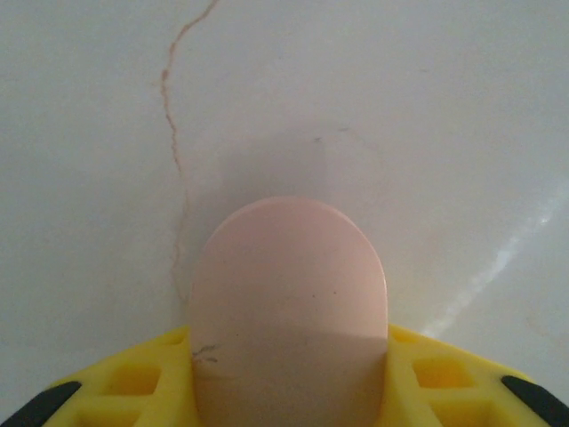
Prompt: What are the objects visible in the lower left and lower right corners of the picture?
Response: Yellow gripper fingers with black tips

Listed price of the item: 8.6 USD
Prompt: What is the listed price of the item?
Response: The listed price of the item is 8.6 USD.

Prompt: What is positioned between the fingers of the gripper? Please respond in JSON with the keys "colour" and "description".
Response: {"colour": "pink", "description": "smooth object with a rounded end"}

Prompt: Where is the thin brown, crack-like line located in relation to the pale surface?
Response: The thin brown line is on the pale surface.

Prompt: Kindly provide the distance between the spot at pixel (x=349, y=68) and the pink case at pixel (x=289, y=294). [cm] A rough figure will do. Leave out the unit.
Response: 6

